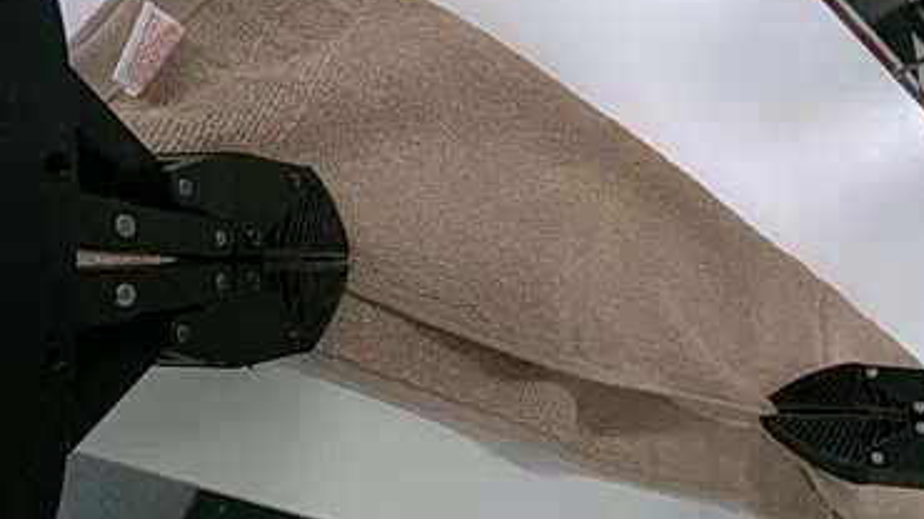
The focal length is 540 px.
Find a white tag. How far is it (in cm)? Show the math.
Pixel: (148, 48)
Opposite edges: (121, 88), (166, 13)
Size in pixels = sqrt((166 - 121)**2 + (88 - 13)**2) = 87 px
Real size ~ 2.9 cm
Depth = focal length * real size / size in pixels = 540 * 2.9 / 87 = 18.0 cm
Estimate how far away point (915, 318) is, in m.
0.47
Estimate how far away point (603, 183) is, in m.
0.29
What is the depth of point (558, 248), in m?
0.26
